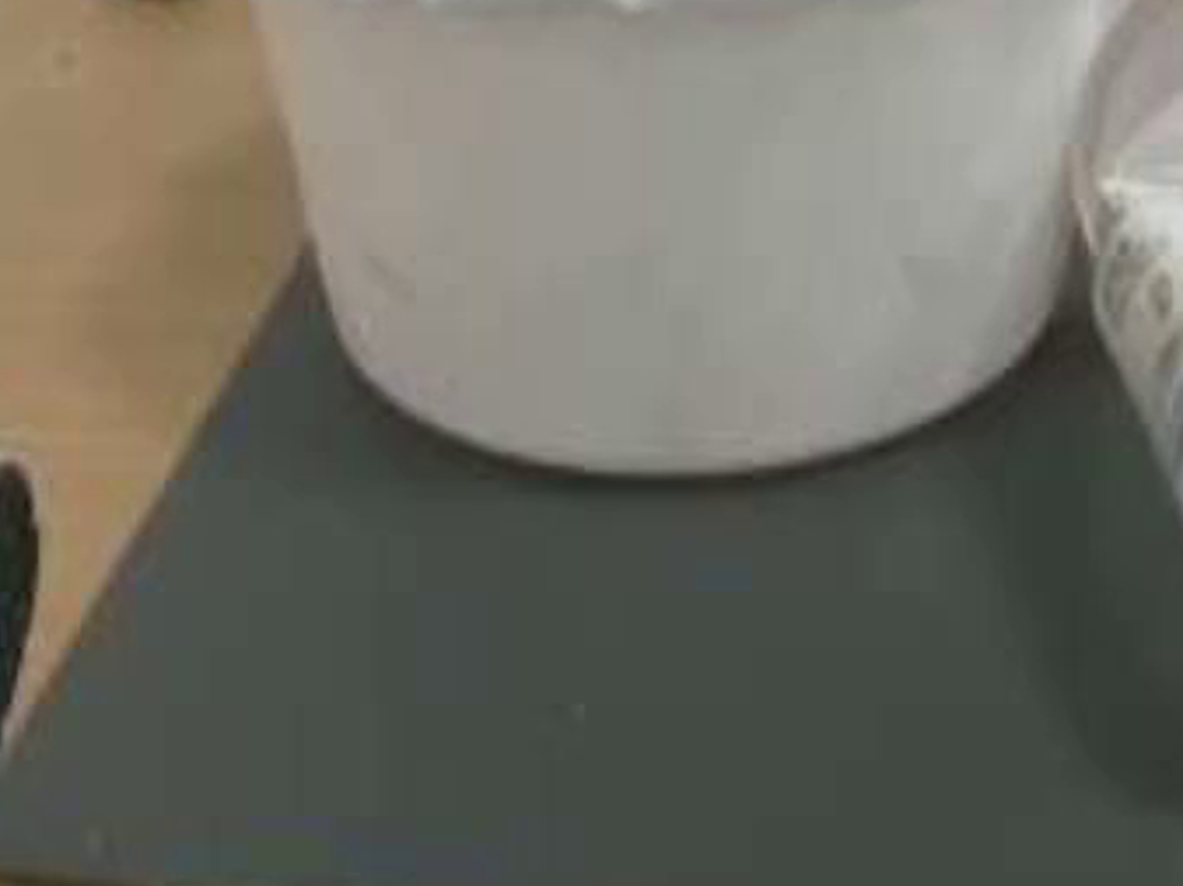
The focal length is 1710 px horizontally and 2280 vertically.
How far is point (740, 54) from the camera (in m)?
0.312
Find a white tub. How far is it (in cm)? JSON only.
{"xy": [684, 15], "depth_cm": 30.8}
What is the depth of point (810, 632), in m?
0.318
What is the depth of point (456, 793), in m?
0.290
